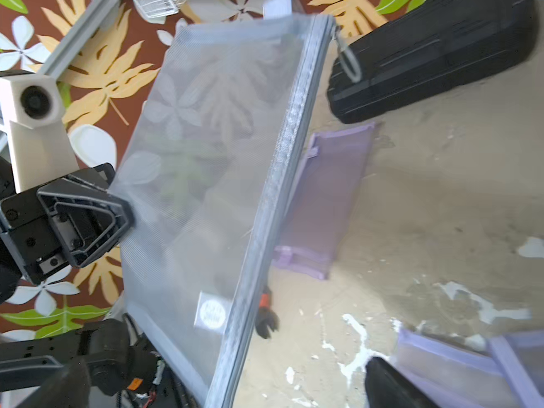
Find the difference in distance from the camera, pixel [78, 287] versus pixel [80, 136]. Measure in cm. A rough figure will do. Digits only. 8
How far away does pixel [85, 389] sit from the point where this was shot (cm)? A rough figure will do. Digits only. 8
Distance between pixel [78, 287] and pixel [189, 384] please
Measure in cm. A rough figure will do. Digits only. 64
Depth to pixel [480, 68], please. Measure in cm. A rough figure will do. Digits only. 42
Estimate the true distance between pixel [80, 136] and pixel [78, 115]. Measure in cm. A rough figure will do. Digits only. 4
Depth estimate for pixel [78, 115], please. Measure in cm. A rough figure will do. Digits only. 52
